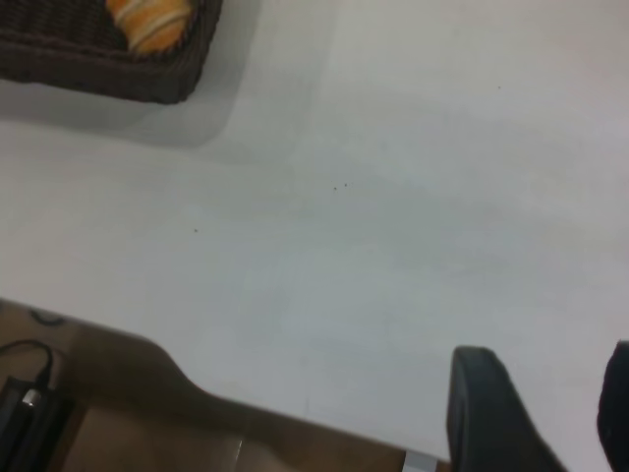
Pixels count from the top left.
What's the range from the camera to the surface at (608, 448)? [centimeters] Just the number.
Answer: 12.5
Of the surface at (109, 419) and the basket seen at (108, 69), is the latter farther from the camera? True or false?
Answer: false
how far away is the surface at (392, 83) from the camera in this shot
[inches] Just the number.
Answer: 19.6
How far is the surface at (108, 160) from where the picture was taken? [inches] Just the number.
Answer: 18.5
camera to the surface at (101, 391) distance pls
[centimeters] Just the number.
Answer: 125.7
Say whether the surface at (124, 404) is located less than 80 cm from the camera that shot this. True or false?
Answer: false
